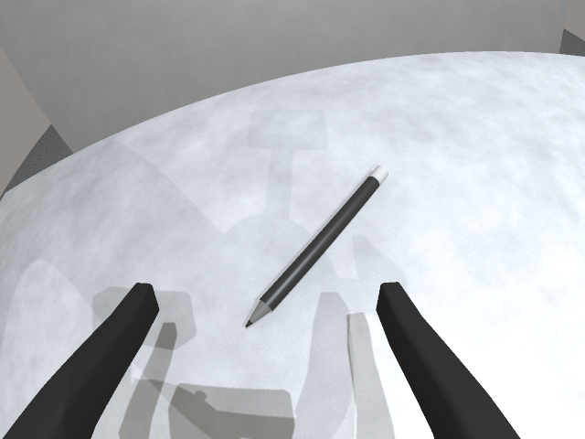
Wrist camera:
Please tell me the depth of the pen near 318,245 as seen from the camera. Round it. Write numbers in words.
seventeen centimetres
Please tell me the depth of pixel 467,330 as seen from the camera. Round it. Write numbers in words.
thirteen centimetres
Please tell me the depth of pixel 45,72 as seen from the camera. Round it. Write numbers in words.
forty-seven centimetres
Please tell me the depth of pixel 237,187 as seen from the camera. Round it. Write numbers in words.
twenty-three centimetres
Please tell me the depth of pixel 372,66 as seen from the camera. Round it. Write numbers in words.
thirty-two centimetres
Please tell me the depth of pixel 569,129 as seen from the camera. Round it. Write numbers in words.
nineteen centimetres
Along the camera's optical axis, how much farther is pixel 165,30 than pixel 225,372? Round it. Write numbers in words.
thirty-three centimetres
